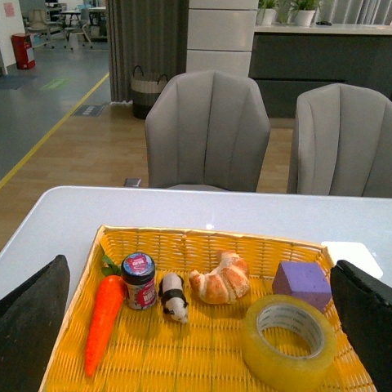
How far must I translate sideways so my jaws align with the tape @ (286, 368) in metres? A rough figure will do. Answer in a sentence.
The sideways correction needed to align the end effector with the tape @ (286, 368) is 0.13m right.
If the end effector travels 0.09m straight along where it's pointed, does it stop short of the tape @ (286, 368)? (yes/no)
yes
